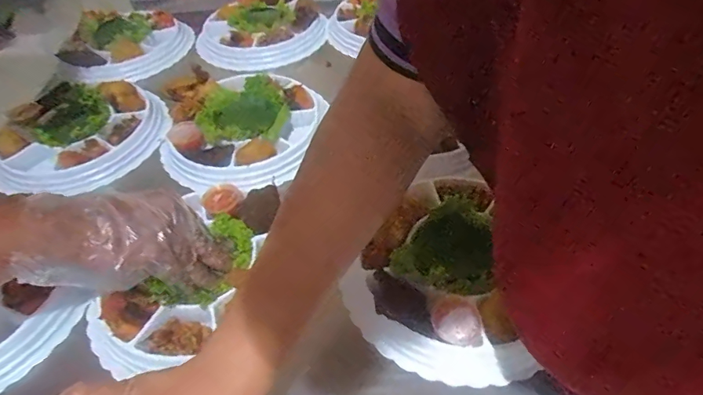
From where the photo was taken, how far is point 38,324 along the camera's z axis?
0.401 m

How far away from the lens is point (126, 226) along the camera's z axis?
35.9 cm

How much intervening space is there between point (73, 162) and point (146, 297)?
0.252 metres

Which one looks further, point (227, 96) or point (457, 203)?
point (227, 96)

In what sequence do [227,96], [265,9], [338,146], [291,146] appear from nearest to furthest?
[338,146], [291,146], [227,96], [265,9]

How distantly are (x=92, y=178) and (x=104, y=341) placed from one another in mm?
246

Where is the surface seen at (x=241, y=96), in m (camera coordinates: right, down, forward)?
(-0.154, -0.142, 0.615)

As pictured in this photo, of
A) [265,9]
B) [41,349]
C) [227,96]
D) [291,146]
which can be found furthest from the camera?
[265,9]

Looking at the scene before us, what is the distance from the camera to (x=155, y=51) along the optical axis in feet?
2.389

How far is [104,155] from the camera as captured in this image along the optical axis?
0.549m

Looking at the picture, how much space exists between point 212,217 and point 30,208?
0.160m

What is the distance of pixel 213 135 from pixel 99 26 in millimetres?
411

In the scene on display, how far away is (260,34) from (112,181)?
0.334 meters

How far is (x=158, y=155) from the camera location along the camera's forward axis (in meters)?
0.600

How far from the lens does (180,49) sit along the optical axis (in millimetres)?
755

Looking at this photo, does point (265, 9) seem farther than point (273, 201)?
Yes

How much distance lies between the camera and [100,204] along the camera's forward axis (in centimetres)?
36.5

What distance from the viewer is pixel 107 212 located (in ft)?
1.179

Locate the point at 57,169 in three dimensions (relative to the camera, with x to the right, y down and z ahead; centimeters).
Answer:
(-36.0, -3.4, 54.0)

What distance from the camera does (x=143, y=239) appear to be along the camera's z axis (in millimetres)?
362

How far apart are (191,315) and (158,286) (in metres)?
0.040

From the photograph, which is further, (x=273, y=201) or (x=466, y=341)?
(x=273, y=201)

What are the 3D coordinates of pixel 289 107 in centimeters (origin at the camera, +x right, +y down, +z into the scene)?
(-8.2, -11.9, 58.3)
